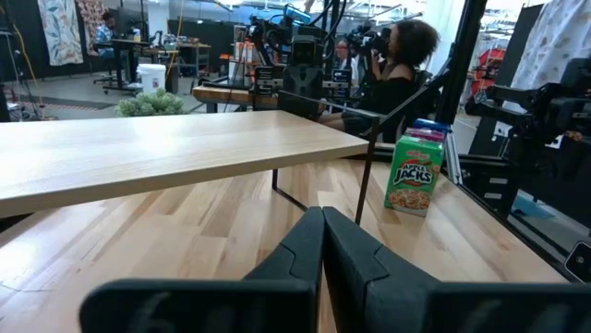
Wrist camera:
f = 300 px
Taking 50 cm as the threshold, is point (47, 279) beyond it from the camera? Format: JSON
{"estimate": false}
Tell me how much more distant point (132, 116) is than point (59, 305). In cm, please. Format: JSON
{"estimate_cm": 27.0}
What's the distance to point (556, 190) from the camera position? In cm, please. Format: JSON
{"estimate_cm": 250.4}
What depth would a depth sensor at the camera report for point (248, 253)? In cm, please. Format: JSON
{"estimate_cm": 38.4}
